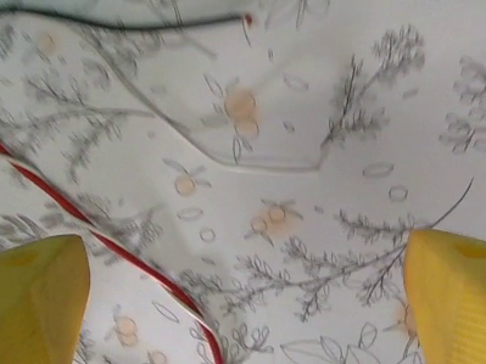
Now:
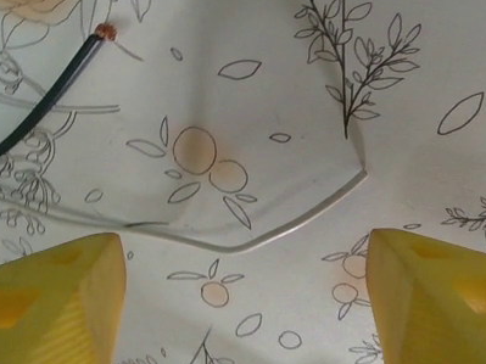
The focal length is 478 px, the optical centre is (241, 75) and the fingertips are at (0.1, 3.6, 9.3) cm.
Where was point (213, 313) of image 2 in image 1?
[173, 195]
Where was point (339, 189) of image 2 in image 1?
[298, 168]
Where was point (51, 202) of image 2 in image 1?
[127, 76]
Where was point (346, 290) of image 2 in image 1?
[261, 223]
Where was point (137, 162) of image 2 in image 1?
[201, 89]
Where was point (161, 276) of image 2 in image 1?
[160, 157]
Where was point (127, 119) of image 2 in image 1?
[215, 65]
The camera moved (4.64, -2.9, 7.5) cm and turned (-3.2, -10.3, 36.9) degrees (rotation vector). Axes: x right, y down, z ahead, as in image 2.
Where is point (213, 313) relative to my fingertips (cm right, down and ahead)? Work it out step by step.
Match in image 1: (173, 195)
Lens distortion: small
Corrected for the turn = (173, 195) rotated by (3.2, 10.3, -36.9) degrees = (330, 159)
Shift in y = 159 - 313 = -154 px
Pixels from centre = 159 - 75 = 84 px
Depth = (focal length * move down - pixels from centre * move ahead) / shift = (478 * (-2.9) - 84 * 7.5) / (-154) = (-1386.2 - 630) / (-154) = -2016.2 / (-154) = 13.1 cm
Right of the camera = (x - centre x) * depth / focal length = (213 - 241) * 13.1 / 478 = -0.8 cm
Down from the camera = (y - centre y) * depth / focal length = (313 - 75) * 13.1 / 478 = 6.5 cm
From the fingertips = (right, down, depth) - fingertips = (-0.8, 6.5, 13.1) - (0.1, 3.6, 9.3) = (-0.9, 2.9, 3.8) cm
Would the fingertips close on that exact spot? no
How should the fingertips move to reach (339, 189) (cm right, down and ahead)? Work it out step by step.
Match in image 1: (298, 168)
Lens distortion: small
Corrected for the turn = (298, 168) rotated by (3.2, 10.3, -36.9) degrees = (420, 64)
Shift in y = 64 - 189 = -125 px
Pixels from centre = 64 - 75 = -11 px
Depth = (focal length * move down - pixels from centre * move ahead) / shift = (478 * (-2.9) - (-11) * 7.5) / (-125) = (-1386.2 - (-82.5)) / (-125) = -1303.7 / (-125) = 10.4 cm
Right of the camera = (x - centre x) * depth / focal length = (339 - 241) * 10.4 / 478 = 2.1 cm
Down from the camera = (y - centre y) * depth / focal length = (189 - 75) * 10.4 / 478 = 2.5 cm
From the fingertips = (right, down, depth) - fingertips = (2.1, 2.5, 10.4) - (0.1, 3.6, 9.3) = (2.0, -1.1, 1.1) cm
Would the fingertips close on that exact spot? maybe
